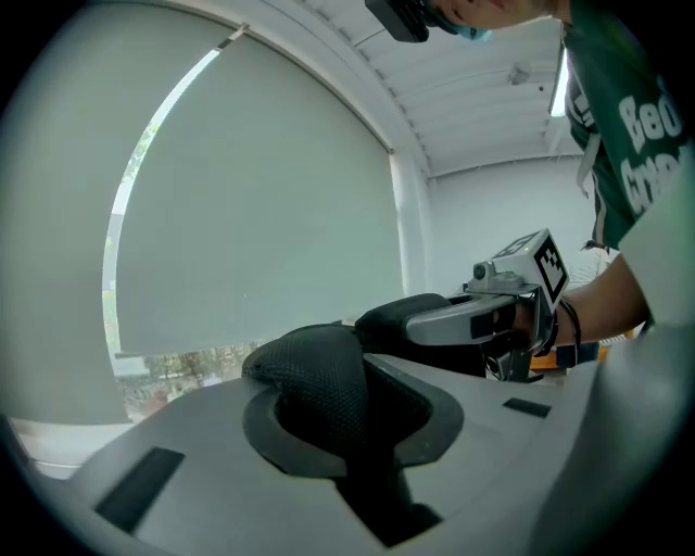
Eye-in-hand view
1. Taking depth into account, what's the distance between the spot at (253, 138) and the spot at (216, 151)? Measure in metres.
roughly 0.187 metres
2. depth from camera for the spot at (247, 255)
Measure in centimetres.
roughly 52.4 centimetres
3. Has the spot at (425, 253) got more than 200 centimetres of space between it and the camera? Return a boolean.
false
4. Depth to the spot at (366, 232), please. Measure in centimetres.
roughly 116.8 centimetres
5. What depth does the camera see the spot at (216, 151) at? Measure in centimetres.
roughly 41.9 centimetres
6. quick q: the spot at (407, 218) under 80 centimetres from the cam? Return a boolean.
false
